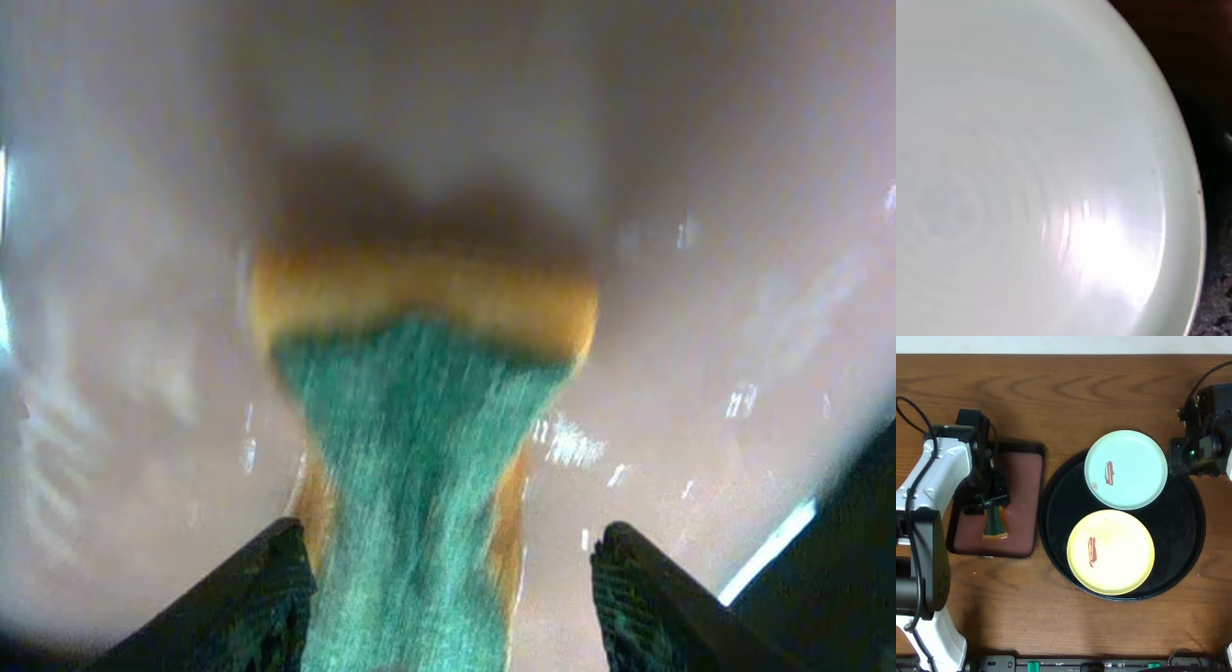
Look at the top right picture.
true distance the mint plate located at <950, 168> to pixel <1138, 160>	7 cm
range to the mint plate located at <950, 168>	20 cm
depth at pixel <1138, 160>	17 cm
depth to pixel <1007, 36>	18 cm
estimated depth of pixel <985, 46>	18 cm
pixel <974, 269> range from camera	20 cm
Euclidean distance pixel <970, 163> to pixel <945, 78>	3 cm
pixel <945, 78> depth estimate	19 cm
